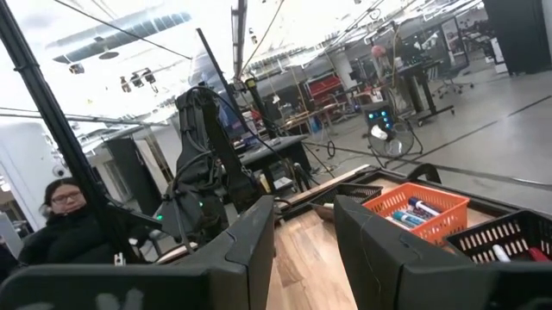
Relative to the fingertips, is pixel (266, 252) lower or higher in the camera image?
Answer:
Lower.
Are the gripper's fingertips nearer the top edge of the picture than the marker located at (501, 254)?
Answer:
Yes.
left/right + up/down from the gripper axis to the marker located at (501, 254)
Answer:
Right 25.7cm, then down 17.1cm.
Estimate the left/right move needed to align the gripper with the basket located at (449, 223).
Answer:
Right 24.5cm.
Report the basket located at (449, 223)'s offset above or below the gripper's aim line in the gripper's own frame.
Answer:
Down 18.2cm.
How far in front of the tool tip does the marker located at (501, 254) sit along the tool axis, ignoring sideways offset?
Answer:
17.3cm.
